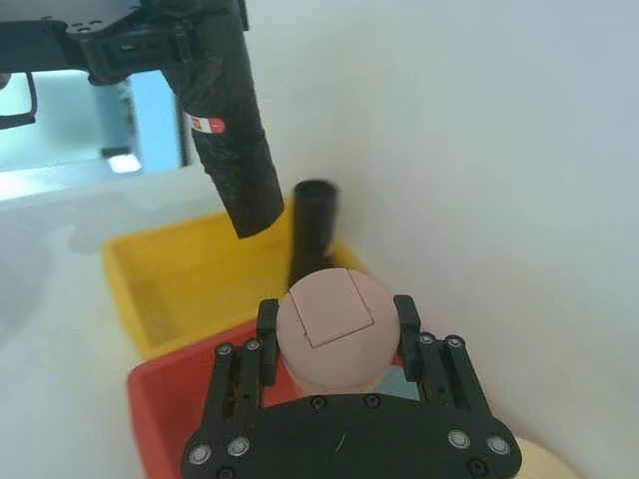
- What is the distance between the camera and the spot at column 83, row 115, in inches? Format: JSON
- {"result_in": 76.6}
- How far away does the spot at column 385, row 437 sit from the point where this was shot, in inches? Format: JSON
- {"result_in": 4.0}
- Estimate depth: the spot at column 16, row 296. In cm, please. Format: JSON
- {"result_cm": 44.4}
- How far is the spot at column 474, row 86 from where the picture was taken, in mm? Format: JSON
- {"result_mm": 282}
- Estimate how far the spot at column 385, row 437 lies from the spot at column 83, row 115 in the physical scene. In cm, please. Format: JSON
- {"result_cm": 230.6}
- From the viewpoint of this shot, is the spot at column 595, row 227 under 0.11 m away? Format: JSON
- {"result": false}
